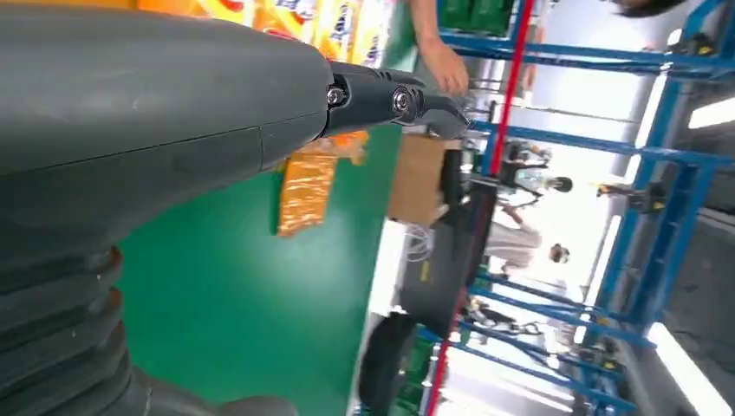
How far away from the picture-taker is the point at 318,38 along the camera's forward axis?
517 mm

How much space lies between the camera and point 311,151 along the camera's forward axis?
545mm

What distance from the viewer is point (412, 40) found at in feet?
2.767

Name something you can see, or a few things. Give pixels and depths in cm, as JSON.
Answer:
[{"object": "bottle labels", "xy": [295, 18], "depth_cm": 45.6}]
